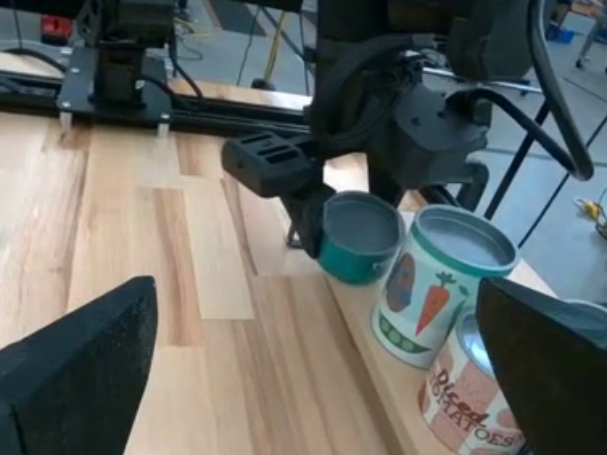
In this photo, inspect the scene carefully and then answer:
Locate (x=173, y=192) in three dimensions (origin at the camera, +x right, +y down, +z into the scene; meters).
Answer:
(-0.130, -0.035, 0.513)

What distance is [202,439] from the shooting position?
1.008 ft

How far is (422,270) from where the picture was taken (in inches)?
12.09

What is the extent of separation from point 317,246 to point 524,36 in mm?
190

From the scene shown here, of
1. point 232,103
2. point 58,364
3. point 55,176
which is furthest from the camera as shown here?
point 232,103

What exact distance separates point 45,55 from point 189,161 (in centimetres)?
31.5

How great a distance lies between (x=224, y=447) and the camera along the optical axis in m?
0.31

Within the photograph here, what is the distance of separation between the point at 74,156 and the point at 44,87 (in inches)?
5.55

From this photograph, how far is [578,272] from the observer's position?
2.31 m

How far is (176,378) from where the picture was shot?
1.103ft

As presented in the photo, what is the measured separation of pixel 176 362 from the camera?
1.138 feet

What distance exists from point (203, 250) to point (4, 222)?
0.16 m

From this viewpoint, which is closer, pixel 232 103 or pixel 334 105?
pixel 334 105

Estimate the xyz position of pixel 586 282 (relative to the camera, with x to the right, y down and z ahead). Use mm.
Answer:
(1192, 229, 2263)

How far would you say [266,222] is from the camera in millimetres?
510

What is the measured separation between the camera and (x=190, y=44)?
322.7 cm

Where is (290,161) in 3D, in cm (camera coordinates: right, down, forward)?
(-0.8, -4.0, 31.6)

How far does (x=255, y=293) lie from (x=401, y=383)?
0.15 metres

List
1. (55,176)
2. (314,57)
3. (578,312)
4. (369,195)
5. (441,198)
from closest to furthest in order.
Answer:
1. (578,312)
2. (314,57)
3. (369,195)
4. (55,176)
5. (441,198)

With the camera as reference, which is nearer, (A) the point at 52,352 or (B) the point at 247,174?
(A) the point at 52,352

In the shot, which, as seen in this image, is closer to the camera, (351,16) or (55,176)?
(351,16)

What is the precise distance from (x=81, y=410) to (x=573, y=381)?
0.237 feet

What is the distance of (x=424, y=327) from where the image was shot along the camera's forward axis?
12.55 inches
